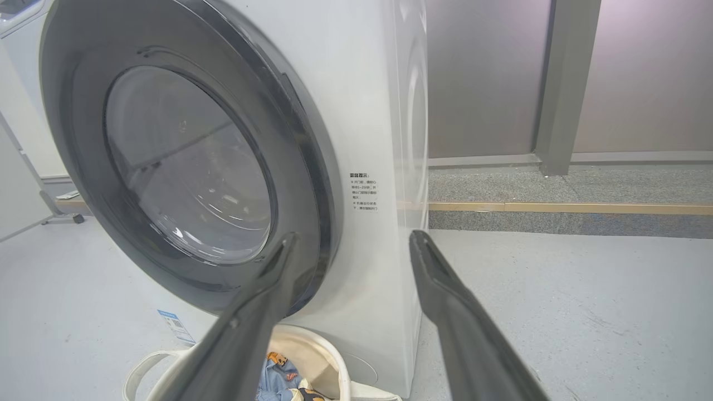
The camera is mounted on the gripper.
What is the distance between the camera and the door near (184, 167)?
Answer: Estimated at 43.9cm.
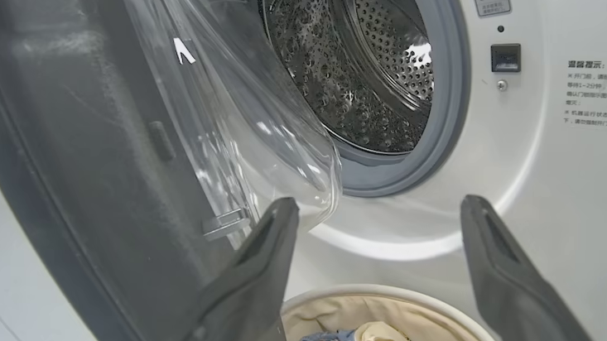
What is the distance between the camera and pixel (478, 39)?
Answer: Estimated at 29.7cm.
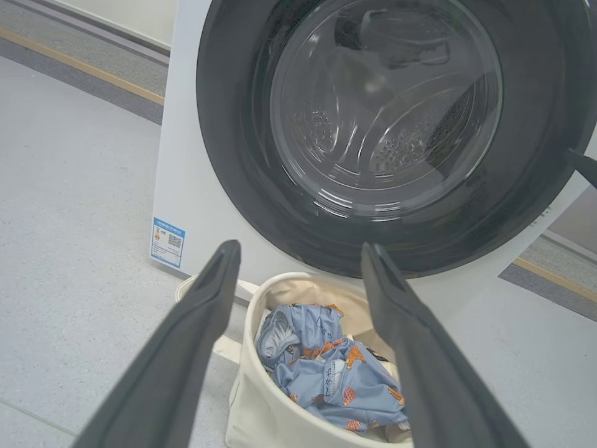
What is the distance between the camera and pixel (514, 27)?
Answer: Estimated at 28.9cm.
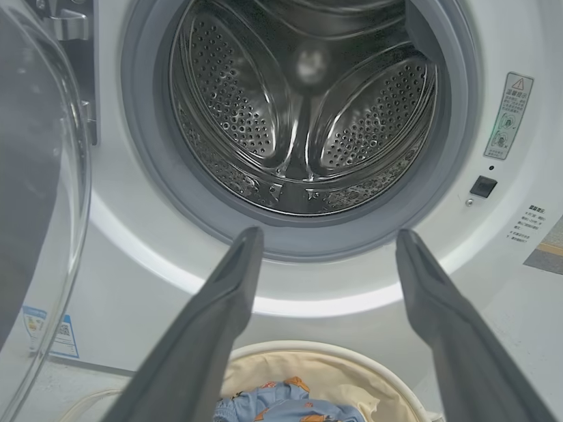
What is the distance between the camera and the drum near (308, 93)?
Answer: Estimated at 62.5cm.
